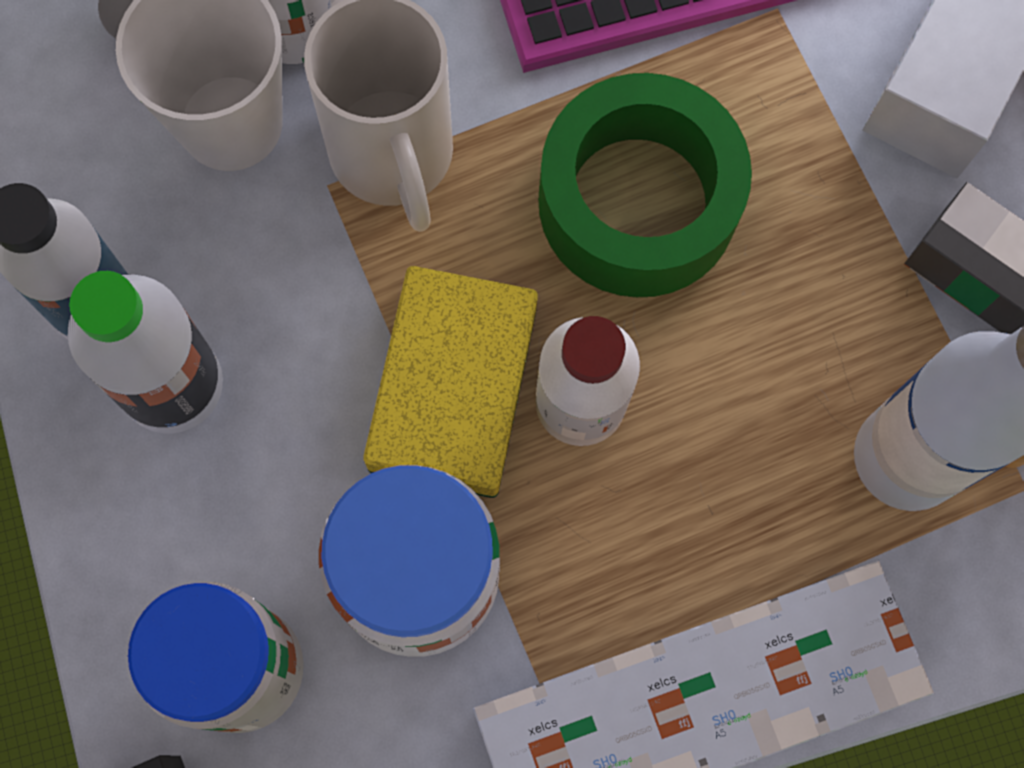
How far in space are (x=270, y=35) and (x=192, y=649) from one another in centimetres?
32.4

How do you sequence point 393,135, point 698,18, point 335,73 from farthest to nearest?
point 698,18
point 335,73
point 393,135

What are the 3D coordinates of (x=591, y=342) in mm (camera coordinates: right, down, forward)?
(38, -20, 707)

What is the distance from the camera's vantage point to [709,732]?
70.6 cm

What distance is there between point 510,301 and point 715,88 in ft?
0.605

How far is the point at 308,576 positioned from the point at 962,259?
0.385m

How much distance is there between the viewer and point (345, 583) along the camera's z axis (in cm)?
69.0

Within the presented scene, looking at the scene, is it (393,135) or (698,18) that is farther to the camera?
(698,18)

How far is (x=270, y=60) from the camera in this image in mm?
809

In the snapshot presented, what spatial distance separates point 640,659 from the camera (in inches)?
28.10

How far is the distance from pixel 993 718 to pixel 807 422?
952 millimetres

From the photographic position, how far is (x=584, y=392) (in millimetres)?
723

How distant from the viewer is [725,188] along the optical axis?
794 mm

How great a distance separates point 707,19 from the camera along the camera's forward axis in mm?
863

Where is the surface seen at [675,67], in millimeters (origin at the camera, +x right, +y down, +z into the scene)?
(94, -183, 864)

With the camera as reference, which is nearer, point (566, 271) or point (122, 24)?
point (122, 24)

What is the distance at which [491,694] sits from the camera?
0.776 metres
